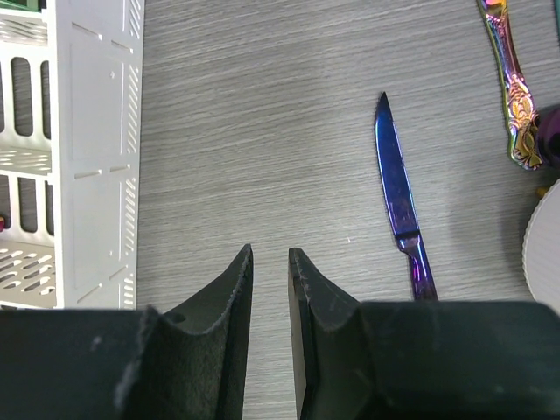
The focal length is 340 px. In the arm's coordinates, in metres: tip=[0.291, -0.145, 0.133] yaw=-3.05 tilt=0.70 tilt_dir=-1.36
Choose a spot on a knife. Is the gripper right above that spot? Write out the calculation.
Knife: pixel (397, 192)
Spot straight below the gripper: (288, 207)
Gap right in the picture: about 0.080 m
Gap up in the picture: about 0.013 m
Picture right, in the arm's axes = (cos(yaw), sin(yaw)) = (cos(-3.05), sin(-3.05)) = (-0.996, -0.091)
Picture up, in the arm's axes = (-sin(yaw), cos(yaw)) = (0.091, -0.996)
Move = gap right * picture right + gap up * picture up = 0.080 * (-0.996, -0.091) + 0.013 * (0.091, -0.996) = (-0.078, -0.020) m
Goal = tip + move = (0.291, -0.145) + (-0.078, -0.020) = (0.213, -0.165) m
Distance to move = sqrt((-0.078)^2 + (-0.020)^2) = 0.081 m
Lined up (within 0.02 m)? 0.081 >= 0.02, so no
